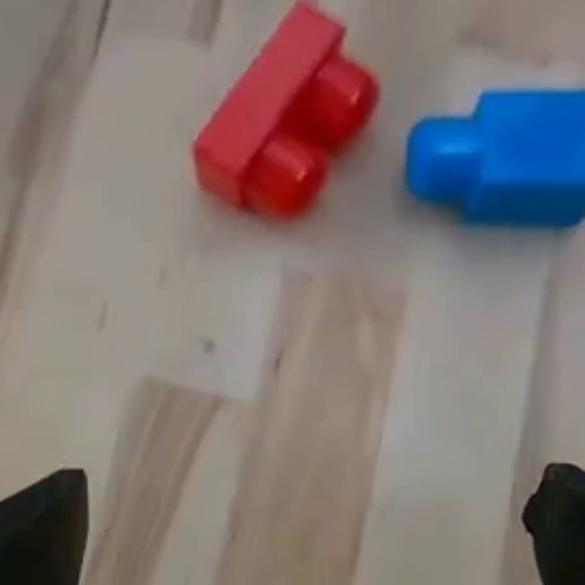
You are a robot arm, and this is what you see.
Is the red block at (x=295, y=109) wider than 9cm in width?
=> No
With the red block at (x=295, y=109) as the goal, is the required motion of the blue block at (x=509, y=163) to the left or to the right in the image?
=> Left
